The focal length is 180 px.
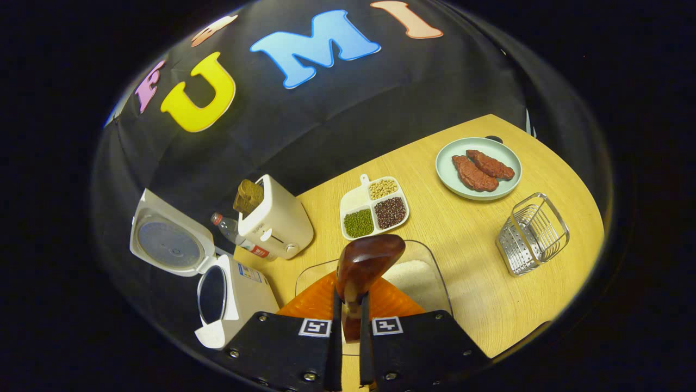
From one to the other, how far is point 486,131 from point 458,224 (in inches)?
14.62

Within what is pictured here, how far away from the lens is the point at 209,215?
65.1 cm

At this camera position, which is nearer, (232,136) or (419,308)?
(419,308)

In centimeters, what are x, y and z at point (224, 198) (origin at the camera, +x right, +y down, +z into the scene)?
(-54.9, -0.8, 62.3)

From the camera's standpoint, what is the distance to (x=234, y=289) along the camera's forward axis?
0.226 m

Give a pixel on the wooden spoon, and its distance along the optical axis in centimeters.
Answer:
(365,261), 6.7 centimeters

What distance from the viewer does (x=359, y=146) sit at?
23.50 inches

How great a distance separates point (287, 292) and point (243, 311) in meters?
0.169

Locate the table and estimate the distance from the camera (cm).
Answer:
(467, 256), 23.6 cm

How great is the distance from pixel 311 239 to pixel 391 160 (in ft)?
1.110

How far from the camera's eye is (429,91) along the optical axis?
1.463 feet

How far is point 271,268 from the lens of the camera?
1.442ft

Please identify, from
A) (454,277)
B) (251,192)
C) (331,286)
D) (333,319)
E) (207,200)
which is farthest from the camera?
(207,200)

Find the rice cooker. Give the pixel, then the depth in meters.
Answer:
(228, 294), 0.216 meters

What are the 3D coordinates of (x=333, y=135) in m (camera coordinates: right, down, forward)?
(-0.055, -0.249, 0.558)

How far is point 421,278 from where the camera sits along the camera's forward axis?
0.756 ft

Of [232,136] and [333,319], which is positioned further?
[232,136]

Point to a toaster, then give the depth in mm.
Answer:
[277,223], 349 mm

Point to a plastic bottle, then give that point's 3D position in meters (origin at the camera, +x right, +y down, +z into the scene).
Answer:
(231,231), at (-0.292, 0.088, 0.352)

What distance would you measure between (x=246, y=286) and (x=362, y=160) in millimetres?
579

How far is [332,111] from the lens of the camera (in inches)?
19.56

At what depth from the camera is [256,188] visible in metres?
0.396

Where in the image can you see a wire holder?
[533,234]
